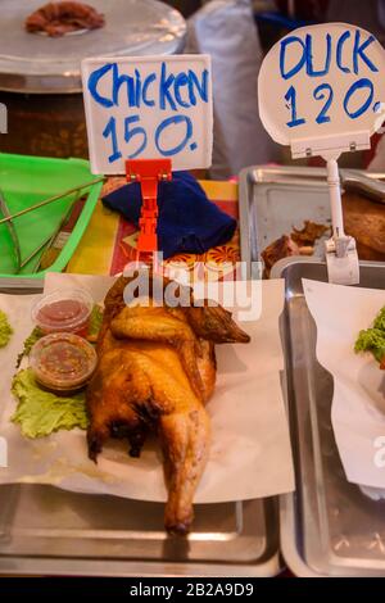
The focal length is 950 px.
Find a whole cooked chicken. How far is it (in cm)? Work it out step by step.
Position in the image: (159, 385)
Edge pixels: (152, 282), (170, 531)
Span in the image = sqrt((170 - 152)^2 + (531 - 282)^2) = 250 px
True span: about 24.6 cm
Distance = focal length * true span / span in the image = 950 * 24.6 / 250 = 93.5 cm
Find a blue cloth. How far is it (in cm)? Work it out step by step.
Position in the image: (177, 214)
Edge pixels: (111, 193), (232, 234)
Span in the image = sqrt((232 - 111)^2 + (234 - 193)^2) = 128 px
True span: about 17.5 cm
Distance = focal length * true span / span in the image = 950 * 17.5 / 128 = 129.9 cm
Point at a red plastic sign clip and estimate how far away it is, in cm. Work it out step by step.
Position in the image: (149, 196)
Edge pixels: (148, 159), (148, 252)
Span in the image = 252 - 159 = 93 px
True span: about 10.5 cm
Distance = focal length * true span / span in the image = 950 * 10.5 / 93 = 107.3 cm
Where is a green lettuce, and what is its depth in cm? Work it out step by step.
Position in the image: (45, 408)
Edge pixels: (12, 390), (87, 424)
Span in the image = sqrt((87 - 12)^2 + (424 - 390)^2) = 82 px
True span: about 8.4 cm
Distance = focal length * true span / span in the image = 950 * 8.4 / 82 = 97.3 cm
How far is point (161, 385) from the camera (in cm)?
91.9
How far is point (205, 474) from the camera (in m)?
0.913
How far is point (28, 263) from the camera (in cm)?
123.5
